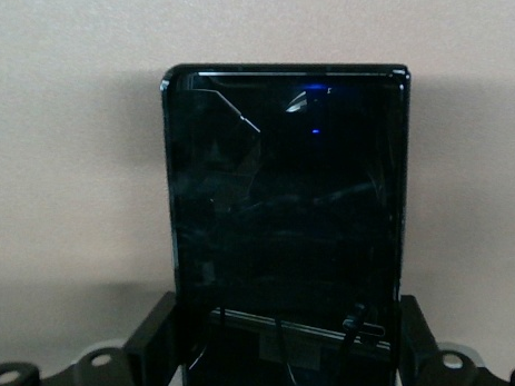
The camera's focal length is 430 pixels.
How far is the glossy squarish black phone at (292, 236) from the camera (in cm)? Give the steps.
Physical size ≈ 6.8 cm
Edge pixels: (172, 236), (402, 236)
Apparent size = 402 - 172 = 230 px
Distance from the camera = focal length · physical size / apparent size = 430 · 6.8 / 230 = 12.7 cm
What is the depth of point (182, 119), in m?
0.121
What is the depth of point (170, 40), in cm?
14.1
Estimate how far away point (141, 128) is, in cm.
14.7
